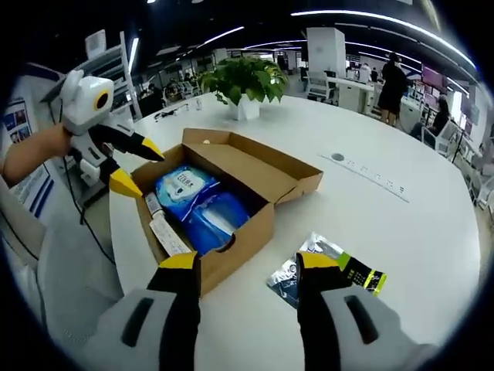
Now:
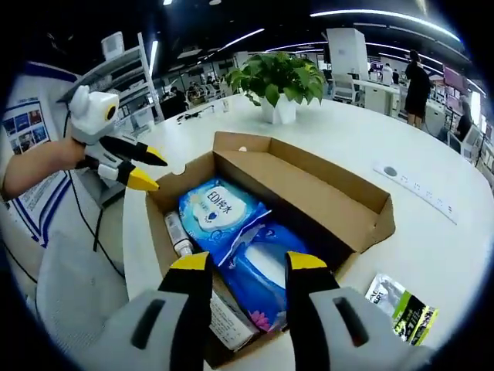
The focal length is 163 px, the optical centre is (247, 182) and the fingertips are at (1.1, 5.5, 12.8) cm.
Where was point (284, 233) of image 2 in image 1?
[228, 197]
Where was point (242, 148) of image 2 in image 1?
[206, 140]
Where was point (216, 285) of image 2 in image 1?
[180, 236]
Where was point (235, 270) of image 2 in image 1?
[193, 223]
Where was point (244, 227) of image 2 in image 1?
[199, 193]
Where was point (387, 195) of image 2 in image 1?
[318, 172]
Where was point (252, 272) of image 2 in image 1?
[204, 222]
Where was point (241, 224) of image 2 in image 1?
[198, 192]
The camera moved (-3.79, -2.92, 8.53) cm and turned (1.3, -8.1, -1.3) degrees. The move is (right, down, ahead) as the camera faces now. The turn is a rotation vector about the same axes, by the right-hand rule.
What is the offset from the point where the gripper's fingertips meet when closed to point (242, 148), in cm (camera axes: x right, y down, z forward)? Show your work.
Same point in image 1: (206, 140)
Lens distortion: too large to triangulate
Estimated depth ≈ 35.4 cm
Right of the camera ≈ -1.0 cm
Down from the camera ≈ -7.7 cm
From the fingertips = (right, down, depth) - fingertips = (-1.0, -7.7, 35.4) - (1.1, 5.5, 12.8) = (-2.1, -13.2, 22.6) cm
Would the fingertips close on that exact spot? no
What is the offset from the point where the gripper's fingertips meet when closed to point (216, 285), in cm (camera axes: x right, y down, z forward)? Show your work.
Same point in image 1: (180, 236)
Lens distortion: too large to triangulate
Estimated depth ≈ 18.7 cm
Right of the camera ≈ -4.2 cm
Down from the camera ≈ 14.0 cm
From the fingertips = (right, down, depth) - fingertips = (-4.2, 14.0, 18.7) - (1.1, 5.5, 12.8) = (-5.3, 8.5, 5.9) cm
Would the fingertips close on that exact spot? no
